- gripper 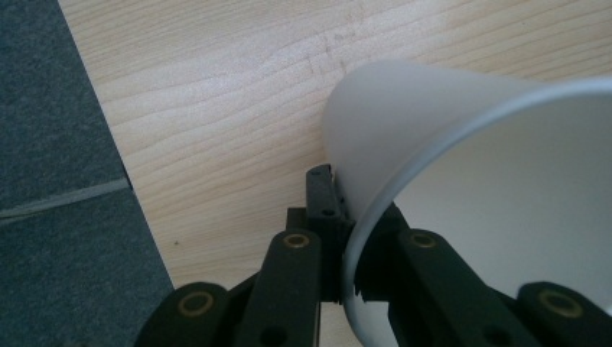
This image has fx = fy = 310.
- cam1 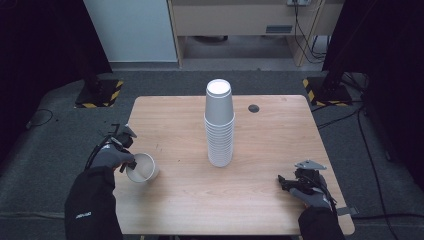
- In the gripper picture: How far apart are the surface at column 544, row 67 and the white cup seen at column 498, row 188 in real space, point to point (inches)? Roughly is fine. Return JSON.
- {"value_in": 4}
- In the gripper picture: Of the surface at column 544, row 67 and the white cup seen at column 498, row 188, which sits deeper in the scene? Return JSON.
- {"value": "surface at column 544, row 67"}
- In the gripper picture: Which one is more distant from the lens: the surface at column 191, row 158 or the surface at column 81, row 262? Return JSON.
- {"value": "surface at column 81, row 262"}
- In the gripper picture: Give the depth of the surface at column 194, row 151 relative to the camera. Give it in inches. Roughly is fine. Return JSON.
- {"value_in": 8}
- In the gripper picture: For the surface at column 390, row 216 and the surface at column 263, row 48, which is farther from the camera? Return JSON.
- {"value": "surface at column 263, row 48"}
